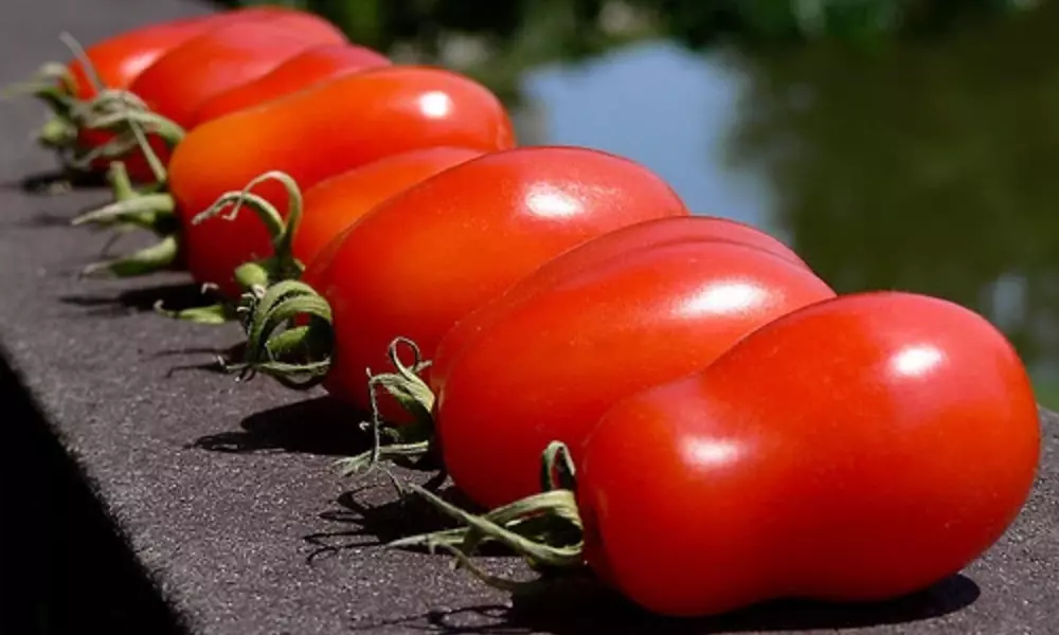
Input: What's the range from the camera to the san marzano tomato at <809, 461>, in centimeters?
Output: I'd estimate 40.0 centimeters.
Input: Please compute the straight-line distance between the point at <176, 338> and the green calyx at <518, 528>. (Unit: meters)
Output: approx 0.194 meters
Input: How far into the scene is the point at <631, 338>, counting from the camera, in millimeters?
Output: Approximately 430 millimeters.
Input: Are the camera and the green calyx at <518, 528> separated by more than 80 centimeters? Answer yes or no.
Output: no
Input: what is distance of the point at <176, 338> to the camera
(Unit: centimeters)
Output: I'd estimate 58.7 centimeters.
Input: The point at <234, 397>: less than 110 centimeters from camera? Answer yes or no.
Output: yes
